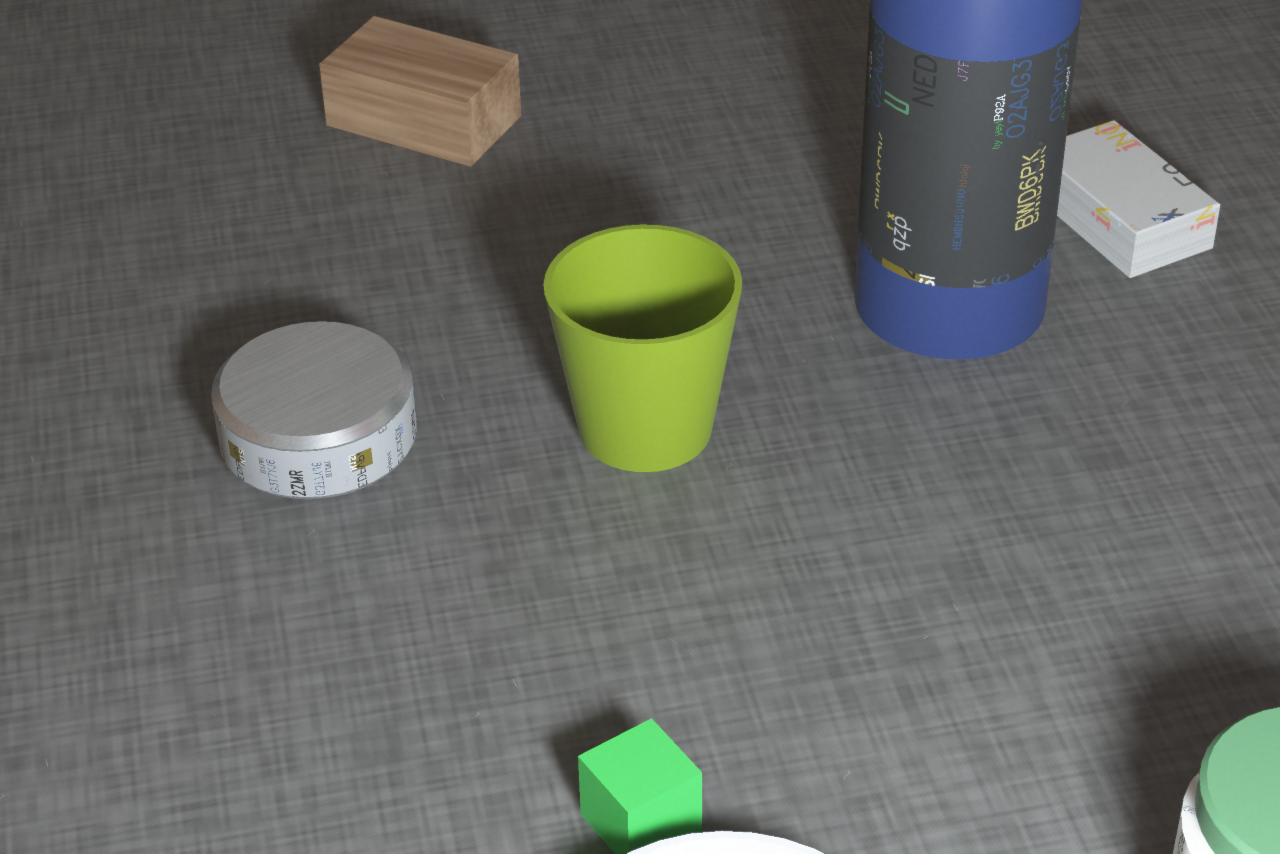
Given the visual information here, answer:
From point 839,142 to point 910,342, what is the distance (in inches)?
6.73

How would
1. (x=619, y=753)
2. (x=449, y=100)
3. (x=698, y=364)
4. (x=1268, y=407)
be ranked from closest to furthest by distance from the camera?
(x=619, y=753) < (x=698, y=364) < (x=1268, y=407) < (x=449, y=100)

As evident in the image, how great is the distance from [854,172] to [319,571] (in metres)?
0.368

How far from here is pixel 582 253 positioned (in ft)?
3.360

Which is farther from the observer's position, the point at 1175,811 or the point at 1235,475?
the point at 1235,475

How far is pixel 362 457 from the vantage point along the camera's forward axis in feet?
3.310

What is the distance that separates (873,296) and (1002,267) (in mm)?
64

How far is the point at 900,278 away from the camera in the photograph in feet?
3.503

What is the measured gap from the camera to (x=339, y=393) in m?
1.018

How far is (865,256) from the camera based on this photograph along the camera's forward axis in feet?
3.558

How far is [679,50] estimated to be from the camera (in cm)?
128.8

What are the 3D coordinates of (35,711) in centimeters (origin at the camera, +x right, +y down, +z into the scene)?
(-23.2, 10.9, 92.9)

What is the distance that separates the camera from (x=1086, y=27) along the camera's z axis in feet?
4.263

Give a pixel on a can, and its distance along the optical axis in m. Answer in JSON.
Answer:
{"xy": [314, 410], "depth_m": 1.010}

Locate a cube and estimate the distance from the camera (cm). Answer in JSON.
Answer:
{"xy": [639, 789], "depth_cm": 85.3}

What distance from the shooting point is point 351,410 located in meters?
1.009

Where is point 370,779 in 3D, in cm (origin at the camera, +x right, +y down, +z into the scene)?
(-10.0, 13.1, 90.1)

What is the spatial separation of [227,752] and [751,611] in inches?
8.36

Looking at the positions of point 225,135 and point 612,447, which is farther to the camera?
point 225,135
